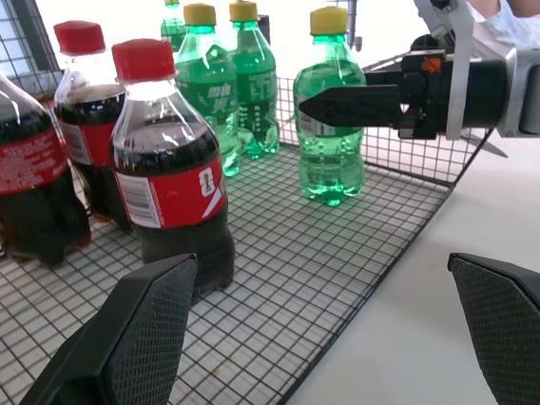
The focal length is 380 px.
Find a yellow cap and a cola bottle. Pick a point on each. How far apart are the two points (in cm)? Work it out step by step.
Yellow cap: at (330, 19), depth ≈ 27.1 cm
Cola bottle: at (169, 176), depth ≈ 19.7 cm
Difference in the image plane ≈ 15.6 cm
Depth difference = 27.1 - 19.7 = 7.4 cm
Straight-line distance = √(difference in the image plane² + depth difference²) = √(15.6² + 7.4²) = 17.3 cm
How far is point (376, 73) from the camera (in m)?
0.277
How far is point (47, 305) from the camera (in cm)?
25.0
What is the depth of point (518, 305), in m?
0.072
